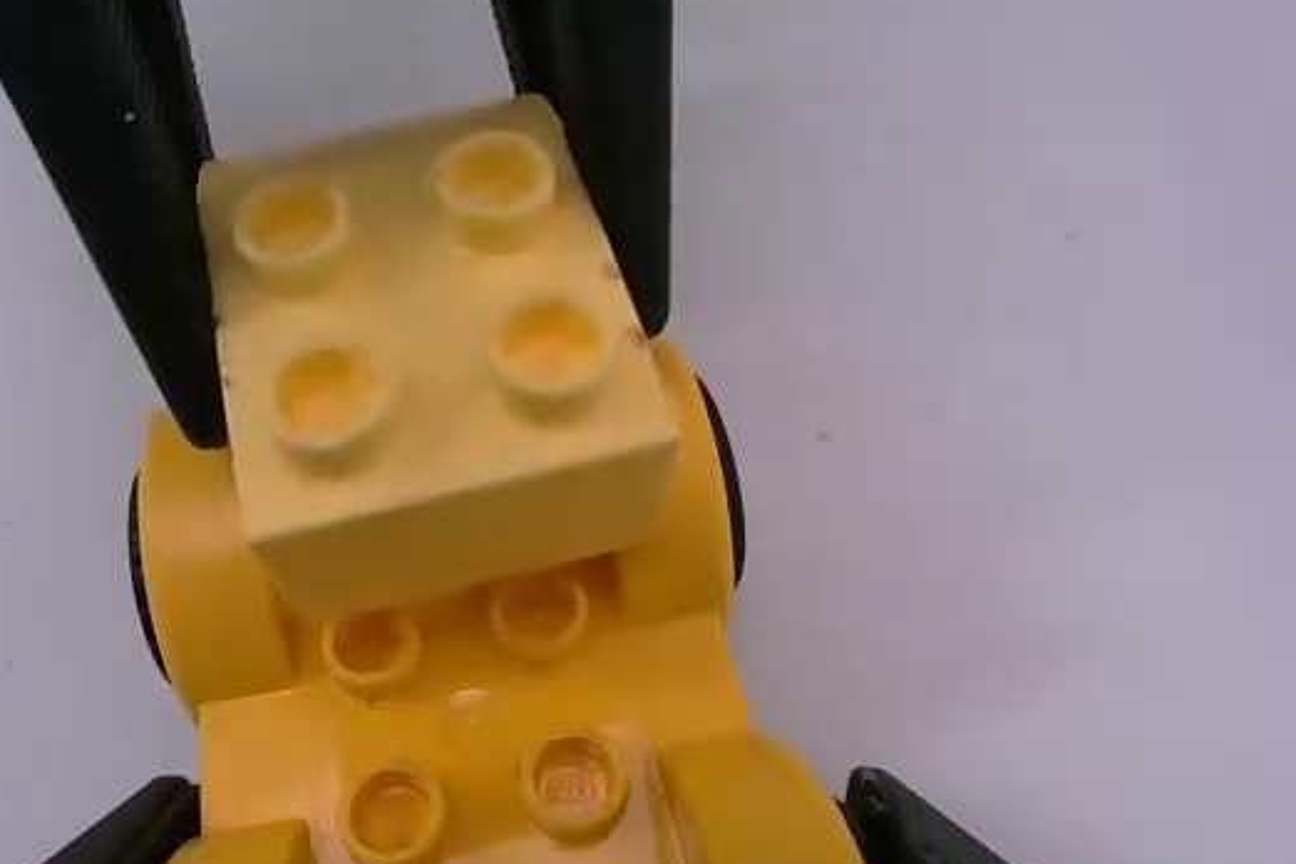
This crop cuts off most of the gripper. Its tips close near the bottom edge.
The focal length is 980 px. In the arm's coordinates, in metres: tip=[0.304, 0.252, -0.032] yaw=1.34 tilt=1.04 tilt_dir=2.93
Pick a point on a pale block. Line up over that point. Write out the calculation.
Pale block: at (435, 338)
Spot straight below the gripper: (519, 830)
Gap right in the picture ~ -0.005 m
Gap up in the picture ~ 0.027 m
Picture right, in the arm's axes = (cos(yaw), sin(yaw)) = (cos(1.34), sin(1.34)) = (0.229, 0.973)
Picture up, in the arm's axes = (-sin(yaw), cos(yaw)) = (-0.973, 0.229)
Move = gap right * picture right + gap up * picture up = -0.005 * (0.229, 0.973) + 0.027 * (-0.973, 0.229) = (-0.027, 0.001) m
Target = tip + move = (0.304, 0.252) + (-0.027, 0.001) = (0.277, 0.253) m
Distance to move = sqrt((-0.027)**2 + 0.001**2) = 0.027 m
Lined up before moving (within 0.02 m)? 0.027 >= 0.02, so no
